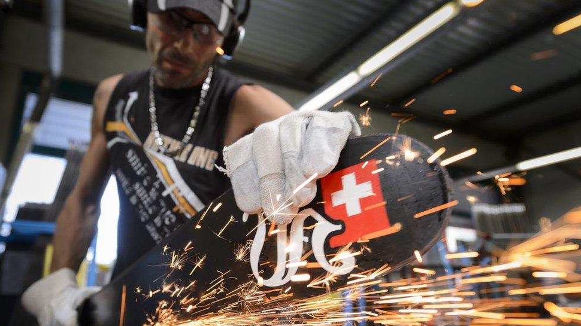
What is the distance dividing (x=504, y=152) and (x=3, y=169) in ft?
17.3

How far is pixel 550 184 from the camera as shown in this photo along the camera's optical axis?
5.78 meters

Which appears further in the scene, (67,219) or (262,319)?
(67,219)

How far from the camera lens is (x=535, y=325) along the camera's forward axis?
4013 mm

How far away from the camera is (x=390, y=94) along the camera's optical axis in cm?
373

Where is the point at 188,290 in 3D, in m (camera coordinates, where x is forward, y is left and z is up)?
(0.88, 0.24, -0.30)

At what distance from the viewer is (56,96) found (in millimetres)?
3751

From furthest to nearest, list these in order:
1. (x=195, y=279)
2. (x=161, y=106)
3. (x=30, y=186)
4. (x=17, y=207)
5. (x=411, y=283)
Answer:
(x=30, y=186)
(x=17, y=207)
(x=161, y=106)
(x=411, y=283)
(x=195, y=279)

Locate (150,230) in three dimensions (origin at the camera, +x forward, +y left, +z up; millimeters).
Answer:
(1331, 496, -239)

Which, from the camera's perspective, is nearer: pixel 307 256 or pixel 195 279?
pixel 307 256

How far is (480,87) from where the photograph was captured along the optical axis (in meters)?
3.98

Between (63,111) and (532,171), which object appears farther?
(532,171)

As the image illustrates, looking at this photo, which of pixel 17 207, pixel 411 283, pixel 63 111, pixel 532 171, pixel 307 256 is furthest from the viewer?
pixel 532 171

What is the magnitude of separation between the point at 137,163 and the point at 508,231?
4646 millimetres

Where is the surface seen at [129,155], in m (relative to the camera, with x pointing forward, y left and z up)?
(1.44, 0.61, 0.03)

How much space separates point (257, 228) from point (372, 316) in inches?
17.4

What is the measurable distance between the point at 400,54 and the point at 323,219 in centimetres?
201

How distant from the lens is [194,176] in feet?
4.18

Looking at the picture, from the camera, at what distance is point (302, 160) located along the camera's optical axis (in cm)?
67

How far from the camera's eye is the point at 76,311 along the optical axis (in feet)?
4.09

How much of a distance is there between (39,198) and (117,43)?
6.03 feet

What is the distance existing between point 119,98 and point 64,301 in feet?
2.63

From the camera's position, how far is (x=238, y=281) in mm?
796
